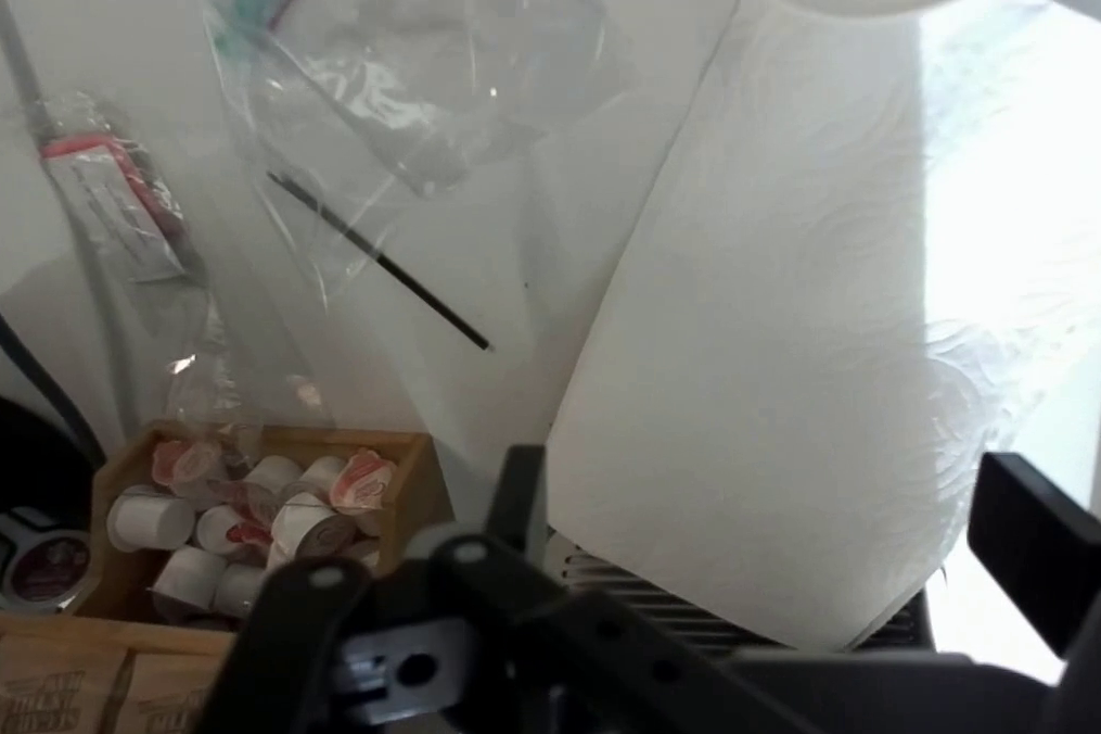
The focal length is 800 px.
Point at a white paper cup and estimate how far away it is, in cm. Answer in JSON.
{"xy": [151, 519], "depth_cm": 41.9}
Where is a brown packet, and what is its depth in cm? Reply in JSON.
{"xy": [54, 674], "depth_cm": 33.2}
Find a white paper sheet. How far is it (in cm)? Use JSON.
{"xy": [946, 169], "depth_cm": 29.0}
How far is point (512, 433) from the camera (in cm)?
40.9
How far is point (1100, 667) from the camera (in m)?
0.085
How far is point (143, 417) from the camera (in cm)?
45.6
